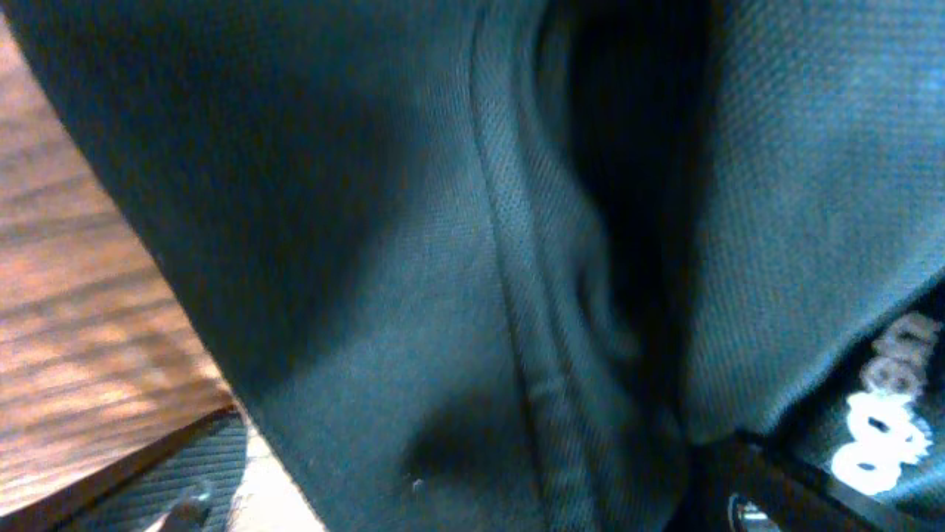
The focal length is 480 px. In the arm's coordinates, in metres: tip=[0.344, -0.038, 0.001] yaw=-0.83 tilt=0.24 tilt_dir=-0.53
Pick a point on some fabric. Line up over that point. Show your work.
Fabric: at (536, 238)
Spot straight below the gripper: (467, 429)
Gap right in the image ≈ 0.013 m
Gap up in the image ≈ 0.040 m
Image right, in the arm's axes = (cos(yaw), sin(yaw)) = (cos(-0.83), sin(-0.83)) = (0.675, -0.738)
Image up, in the arm's axes = (-sin(yaw), cos(yaw)) = (0.738, 0.675)
Move = gap right · image right + gap up · image up = 0.013 · (0.675, -0.738) + 0.040 · (0.738, 0.675) = (0.038, 0.017) m
Target = tip + move = (0.344, -0.038) + (0.038, 0.017) = (0.382, -0.021) m
Length of the move = √(0.038² + 0.017²) = 0.042 m
Lined up before the move (within 0.02 m)? 0.042 ≥ 0.02, so no
